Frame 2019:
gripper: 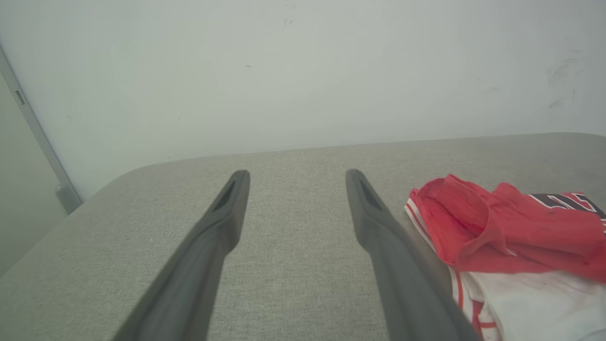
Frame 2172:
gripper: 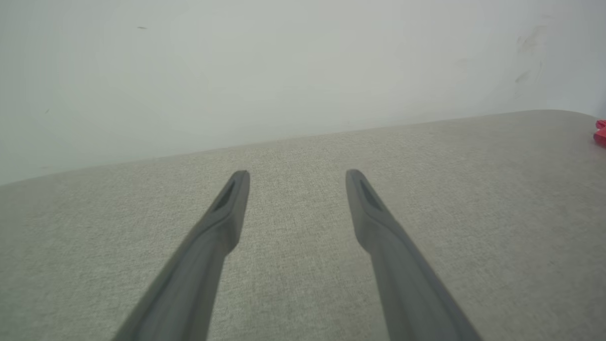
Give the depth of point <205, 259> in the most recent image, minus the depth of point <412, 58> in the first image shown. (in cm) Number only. -52.0
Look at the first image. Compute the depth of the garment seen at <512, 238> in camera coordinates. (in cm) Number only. 21.0
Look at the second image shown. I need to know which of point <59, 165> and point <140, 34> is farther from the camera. point <59, 165>
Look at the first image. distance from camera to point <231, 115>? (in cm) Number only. 65.9
